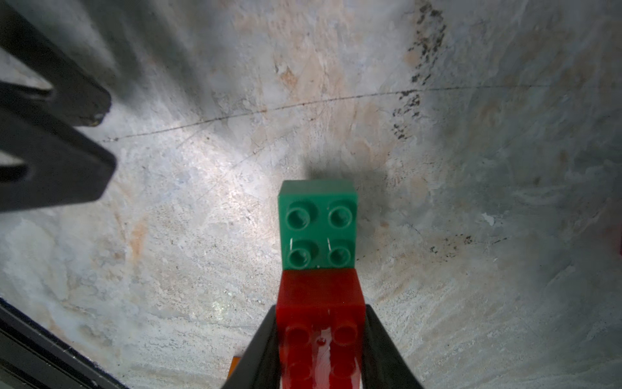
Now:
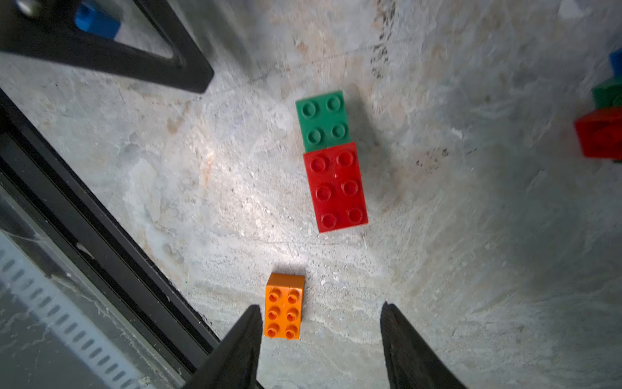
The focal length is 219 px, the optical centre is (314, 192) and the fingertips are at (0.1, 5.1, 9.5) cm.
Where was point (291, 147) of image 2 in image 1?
[265, 219]
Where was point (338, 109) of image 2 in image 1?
[347, 224]
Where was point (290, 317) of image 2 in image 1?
out of view
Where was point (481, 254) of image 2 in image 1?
[480, 342]
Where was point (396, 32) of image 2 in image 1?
[437, 74]
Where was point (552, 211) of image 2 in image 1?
[567, 304]
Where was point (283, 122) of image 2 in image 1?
[253, 186]
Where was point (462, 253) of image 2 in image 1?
[461, 340]
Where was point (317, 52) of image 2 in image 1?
[313, 90]
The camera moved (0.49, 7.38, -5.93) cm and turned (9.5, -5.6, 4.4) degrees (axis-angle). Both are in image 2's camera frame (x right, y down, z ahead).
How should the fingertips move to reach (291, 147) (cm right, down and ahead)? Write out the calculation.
Same point in image 1: (265, 219)
Lens distortion: small
With the camera's turn undone = (265, 219) rotated by (-9.5, 5.6, -4.4) degrees = (289, 259)
Parallax in y = 259 − 147 = 112 px
Pixels from centre = 259 − 192 = 67 px
Depth = (focal length × move down − pixels from centre × move ahead) / parallax = (219 × 7.38 − 67 × (-5.93)) / 112 = (1616.22 − (-397.31)) / 112 = 2013.53 / 112 = 18.0 cm
Right of the camera ≈ -1.9 cm
Down from the camera ≈ -3.5 cm
Offset = (right, down, depth) − fingertips = (-1.9, -3.5, 18.0) − (0.1, 5.1, 9.5) = (-2.0, -8.6, 8.5) cm
Between the fingers? no
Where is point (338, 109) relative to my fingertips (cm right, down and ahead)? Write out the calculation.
Same point in image 1: (347, 224)
Lens distortion: small
With the camera's turn undone = (347, 224) rotated by (-9.5, 5.6, -4.4) degrees = (375, 260)
Parallax in y = 260 − 109 = 151 px
Pixels from centre = 260 − 192 = 68 px
Depth = (focal length × move down − pixels from centre × move ahead) / parallax = (219 × 7.38 − 68 × (-5.93)) / 151 = (1616.22 − (-403.24)) / 151 = 2019.46 / 151 = 13.4 cm
Right of the camera ≈ 1.5 cm
Down from the camera ≈ -4.7 cm
Offset = (right, down, depth) − fingertips = (1.5, -4.7, 13.4) − (0.1, 5.1, 9.5) = (1.4, -9.8, 3.9) cm
Between the fingers? no
